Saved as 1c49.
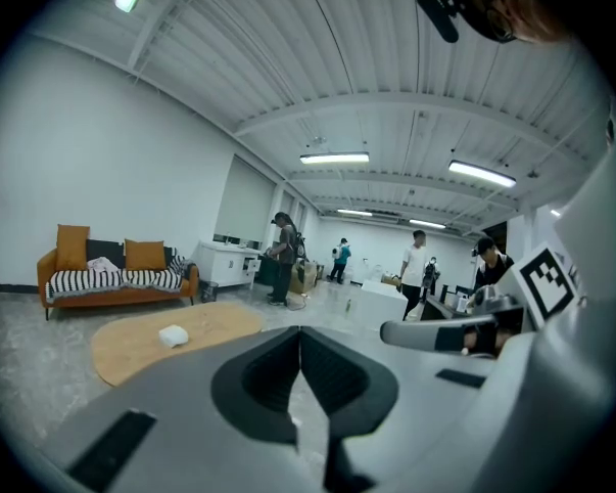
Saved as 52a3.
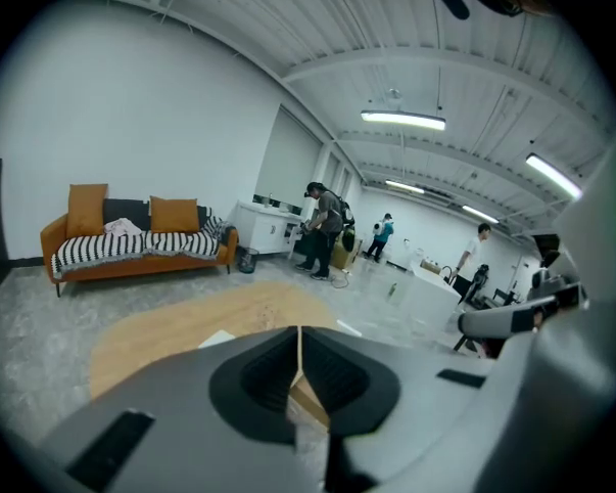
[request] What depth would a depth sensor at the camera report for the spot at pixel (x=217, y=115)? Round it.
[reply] Around 1.3 metres
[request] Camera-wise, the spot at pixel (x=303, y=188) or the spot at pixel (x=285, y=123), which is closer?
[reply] The spot at pixel (x=285, y=123)
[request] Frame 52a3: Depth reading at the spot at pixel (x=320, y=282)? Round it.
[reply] Around 2.2 metres
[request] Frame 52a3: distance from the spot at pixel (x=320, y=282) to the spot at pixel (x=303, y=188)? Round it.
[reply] Around 2.2 metres
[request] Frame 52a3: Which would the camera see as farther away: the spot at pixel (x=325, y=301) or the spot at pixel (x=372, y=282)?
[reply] The spot at pixel (x=372, y=282)
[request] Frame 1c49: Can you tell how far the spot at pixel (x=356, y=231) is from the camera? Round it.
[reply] Around 5.3 metres
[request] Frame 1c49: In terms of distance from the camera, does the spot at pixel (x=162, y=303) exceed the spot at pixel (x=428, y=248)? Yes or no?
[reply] No
